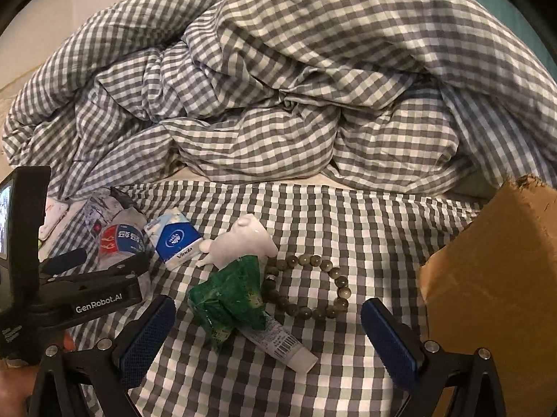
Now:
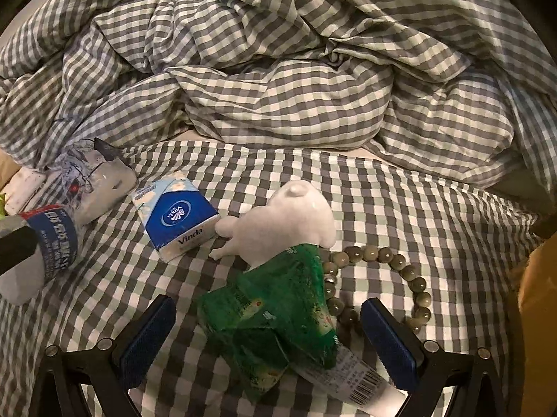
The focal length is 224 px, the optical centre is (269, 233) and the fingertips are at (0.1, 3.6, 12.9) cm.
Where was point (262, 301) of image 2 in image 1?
[219, 288]
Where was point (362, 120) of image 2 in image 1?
[311, 154]
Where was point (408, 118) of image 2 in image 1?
[355, 144]
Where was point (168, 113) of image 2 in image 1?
[167, 158]
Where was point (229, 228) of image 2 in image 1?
[207, 247]
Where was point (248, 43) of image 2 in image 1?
[219, 101]
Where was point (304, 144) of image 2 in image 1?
[268, 179]
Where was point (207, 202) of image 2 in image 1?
[195, 230]
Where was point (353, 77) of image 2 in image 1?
[302, 119]
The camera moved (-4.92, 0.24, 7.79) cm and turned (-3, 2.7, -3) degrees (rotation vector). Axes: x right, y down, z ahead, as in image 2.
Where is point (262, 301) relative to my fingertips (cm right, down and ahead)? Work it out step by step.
In image 1: (219, 288)
Lens distortion: small
Corrected for the turn = (219, 288) rotated by (3, -2.7, 3) degrees = (206, 273)
Parallax in x = 206 − 262 = -56 px
Pixels from centre = 206 − 269 = -63 px
Depth = (focal length × move right − pixels from centre × move ahead) ÷ parallax = (224 × (-4.92) − (-63) × 7.79) ÷ (-56) = (-1102.08 − (-490.77)) ÷ (-56) = -611.31 ÷ (-56) = 10.9 cm
Right of the camera ≈ -0.3 cm
Down from the camera ≈ 3.5 cm
Offset = (right, down, depth) − fingertips = (-0.3, 3.5, 10.9) − (0.1, 3.6, 12.9) = (-0.4, -0.1, -2.0) cm
If I closed now, would that point be between the fingertips? yes
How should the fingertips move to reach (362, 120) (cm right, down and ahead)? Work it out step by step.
In image 1: (311, 154)
Lens distortion: too large to triangulate
Depth ≈ 20.0 cm
Right of the camera ≈ 9.9 cm
Down from the camera ≈ -11.9 cm
Offset = (right, down, depth) − fingertips = (9.9, -11.9, 20.0) − (0.1, 3.6, 12.9) = (9.8, -15.5, 7.1) cm
If I closed now, would that point be between the fingertips? no
